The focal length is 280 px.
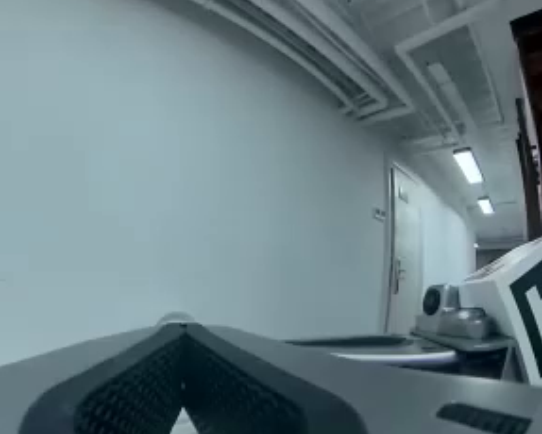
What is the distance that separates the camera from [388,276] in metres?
2.907

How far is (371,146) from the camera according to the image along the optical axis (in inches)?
110.93

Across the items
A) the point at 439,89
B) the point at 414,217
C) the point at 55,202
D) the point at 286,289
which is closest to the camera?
the point at 55,202

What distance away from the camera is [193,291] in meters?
1.260

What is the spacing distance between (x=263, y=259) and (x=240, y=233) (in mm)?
221

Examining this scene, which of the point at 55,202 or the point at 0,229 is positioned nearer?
the point at 0,229

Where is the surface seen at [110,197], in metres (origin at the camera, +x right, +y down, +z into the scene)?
(-0.620, -0.068, 0.990)

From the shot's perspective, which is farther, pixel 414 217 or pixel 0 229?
pixel 414 217

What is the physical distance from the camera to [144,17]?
1111mm

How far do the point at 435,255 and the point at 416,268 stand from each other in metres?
0.923

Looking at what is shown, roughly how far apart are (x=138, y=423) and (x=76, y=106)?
118.6cm

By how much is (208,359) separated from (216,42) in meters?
1.739

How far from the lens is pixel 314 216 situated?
1.991m

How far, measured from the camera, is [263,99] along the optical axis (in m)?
1.703

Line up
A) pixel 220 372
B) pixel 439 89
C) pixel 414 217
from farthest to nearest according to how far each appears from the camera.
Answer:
pixel 414 217 → pixel 439 89 → pixel 220 372

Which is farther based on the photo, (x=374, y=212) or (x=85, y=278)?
(x=374, y=212)

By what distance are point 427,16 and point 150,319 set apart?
2387 mm

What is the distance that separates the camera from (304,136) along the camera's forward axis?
1994 millimetres

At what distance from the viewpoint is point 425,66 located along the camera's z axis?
2.068 meters

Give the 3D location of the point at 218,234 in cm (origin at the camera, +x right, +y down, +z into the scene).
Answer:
(-25.1, 9.0, 137.8)

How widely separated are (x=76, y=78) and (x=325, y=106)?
1864 millimetres

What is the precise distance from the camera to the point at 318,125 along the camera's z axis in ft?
7.015

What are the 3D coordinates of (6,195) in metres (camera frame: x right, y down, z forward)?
(-0.886, -0.051, 0.698)
